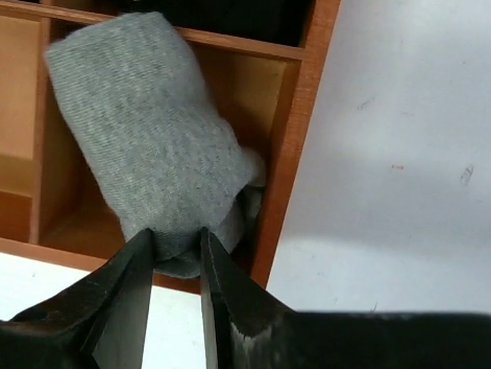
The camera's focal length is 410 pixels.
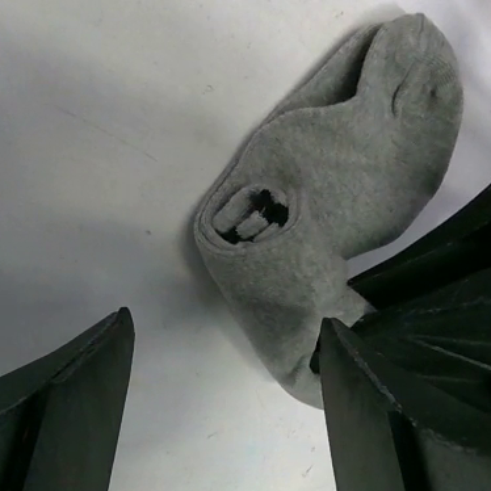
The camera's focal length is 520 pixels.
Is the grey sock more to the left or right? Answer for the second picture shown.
right

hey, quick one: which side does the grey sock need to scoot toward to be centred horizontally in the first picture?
right

